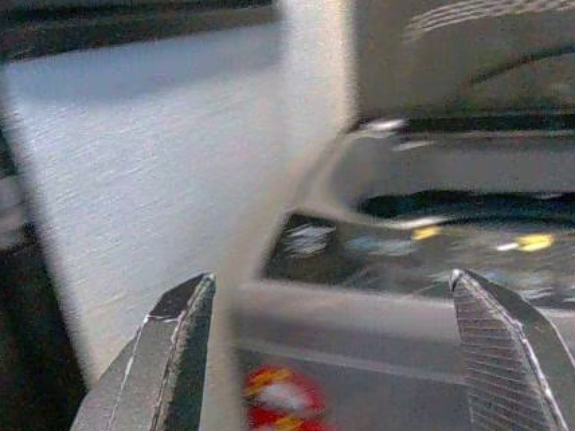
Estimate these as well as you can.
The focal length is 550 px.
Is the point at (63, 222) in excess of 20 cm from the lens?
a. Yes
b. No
a
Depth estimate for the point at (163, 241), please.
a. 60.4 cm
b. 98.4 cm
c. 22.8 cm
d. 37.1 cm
a
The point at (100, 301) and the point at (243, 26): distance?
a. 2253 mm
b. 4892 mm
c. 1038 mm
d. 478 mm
d
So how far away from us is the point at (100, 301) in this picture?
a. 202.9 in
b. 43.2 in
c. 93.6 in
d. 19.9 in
d
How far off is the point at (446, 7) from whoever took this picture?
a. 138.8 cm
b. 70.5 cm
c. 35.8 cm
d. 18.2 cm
b
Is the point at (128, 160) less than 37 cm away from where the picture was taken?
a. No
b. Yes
a
